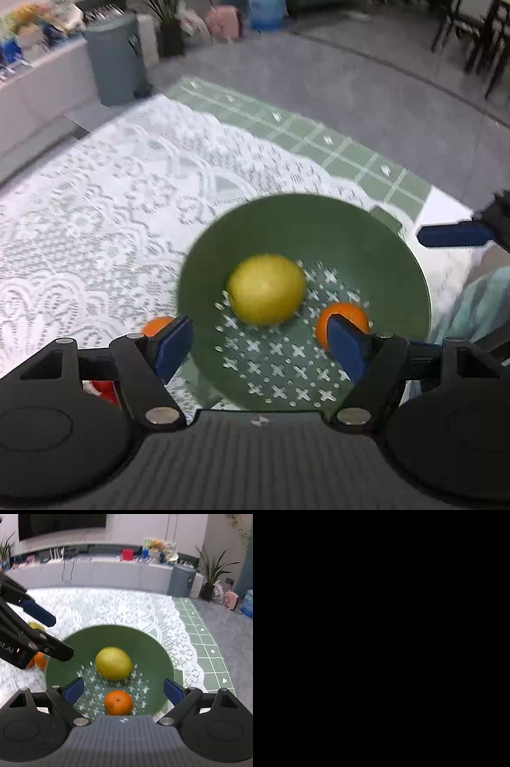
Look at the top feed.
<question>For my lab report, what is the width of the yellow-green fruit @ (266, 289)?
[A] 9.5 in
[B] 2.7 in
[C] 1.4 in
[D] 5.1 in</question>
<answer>[B]</answer>
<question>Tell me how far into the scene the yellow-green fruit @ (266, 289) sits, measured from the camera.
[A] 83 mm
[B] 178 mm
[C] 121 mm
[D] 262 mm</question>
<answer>[D]</answer>
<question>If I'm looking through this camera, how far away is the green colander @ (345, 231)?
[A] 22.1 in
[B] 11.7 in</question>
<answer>[B]</answer>
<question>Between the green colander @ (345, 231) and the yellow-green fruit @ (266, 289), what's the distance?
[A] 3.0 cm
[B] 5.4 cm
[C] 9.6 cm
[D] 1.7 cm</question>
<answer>[C]</answer>
